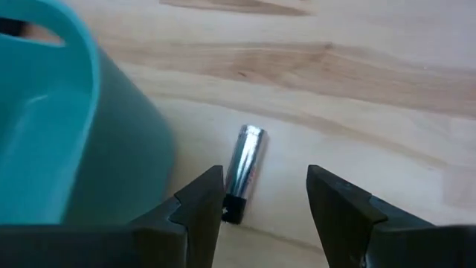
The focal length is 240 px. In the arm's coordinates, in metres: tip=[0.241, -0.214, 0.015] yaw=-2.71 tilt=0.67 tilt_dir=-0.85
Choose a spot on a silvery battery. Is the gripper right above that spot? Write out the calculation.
Silvery battery: at (244, 165)
Spot straight below the gripper: (269, 179)
Offset right in the image ≈ -0.012 m
Offset up in the image ≈ 0.008 m
Image right, in the arm's axes = (cos(yaw), sin(yaw)) = (cos(-2.71), sin(-2.71)) = (-0.908, -0.418)
Image up, in the arm's axes = (-sin(yaw), cos(yaw)) = (0.418, -0.908)
Move = offset right * image right + offset up * image up = -0.012 * (-0.908, -0.418) + 0.008 * (0.418, -0.908) = (0.014, -0.002) m
Target = tip + move = (0.241, -0.214) + (0.014, -0.002) = (0.255, -0.216) m
Distance to move = sqrt(0.014^2 + (-0.002)^2) = 0.014 m
Lined up (within 0.02 m)? 0.014 < 0.02, so yes
